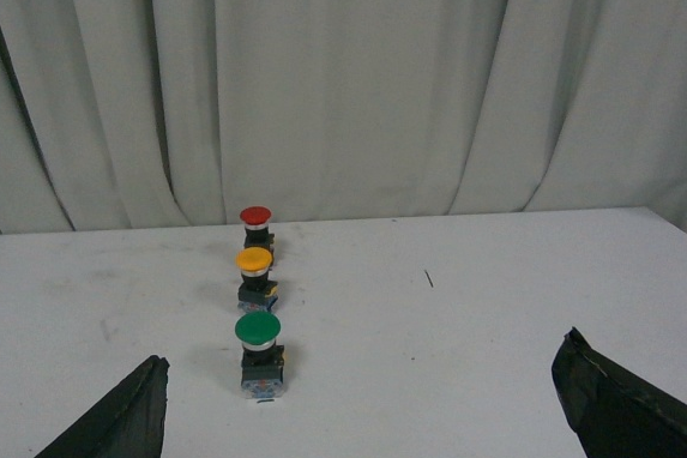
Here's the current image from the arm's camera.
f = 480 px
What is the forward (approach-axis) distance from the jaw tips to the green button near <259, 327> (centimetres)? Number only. 23.9
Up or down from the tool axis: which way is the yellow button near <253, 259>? down
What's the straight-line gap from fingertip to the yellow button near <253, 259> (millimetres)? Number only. 395
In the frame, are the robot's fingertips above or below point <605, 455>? above
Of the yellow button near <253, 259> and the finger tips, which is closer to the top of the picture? the yellow button near <253, 259>
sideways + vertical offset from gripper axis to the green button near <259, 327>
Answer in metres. 0.046 to the left, 0.188 down
